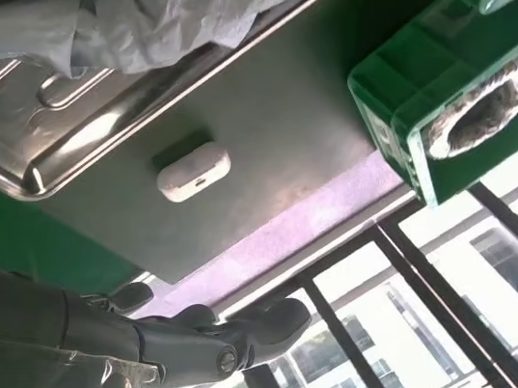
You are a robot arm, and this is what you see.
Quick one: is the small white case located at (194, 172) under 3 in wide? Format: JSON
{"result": true}
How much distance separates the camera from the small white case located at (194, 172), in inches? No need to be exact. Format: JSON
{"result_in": 18}
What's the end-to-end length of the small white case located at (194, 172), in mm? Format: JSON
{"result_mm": 86}
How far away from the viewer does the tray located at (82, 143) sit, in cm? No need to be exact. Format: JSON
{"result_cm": 30}
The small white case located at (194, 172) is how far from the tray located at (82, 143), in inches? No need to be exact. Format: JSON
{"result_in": 7}
